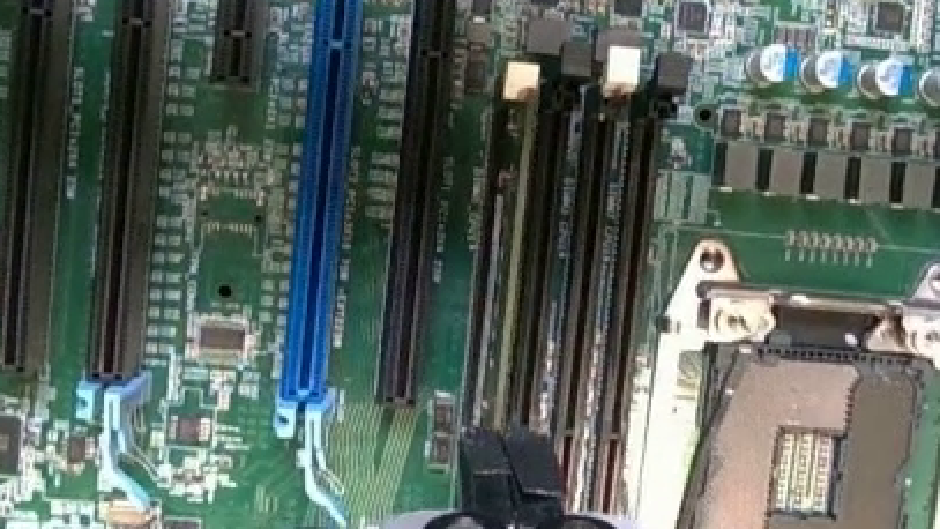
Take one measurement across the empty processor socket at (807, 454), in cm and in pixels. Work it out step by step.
Actual size ≈ 4.9 cm
Edges: (705, 436), (903, 471)
Apparent size = √((903 − 705)² + (471 − 436)²) = 201 px
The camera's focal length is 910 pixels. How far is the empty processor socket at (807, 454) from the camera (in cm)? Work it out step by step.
Distance from the camera = focal length × actual size / apparent size = 910 × 4.9 / 201 = 22.2 cm
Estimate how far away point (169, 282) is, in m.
0.199
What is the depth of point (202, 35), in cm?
19.7
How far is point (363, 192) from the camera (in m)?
0.201
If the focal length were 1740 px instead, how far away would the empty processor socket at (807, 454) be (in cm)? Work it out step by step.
Distance from the camera = focal length × actual size / apparent size = 1740 × 4.9 / 201 = 42.4 cm
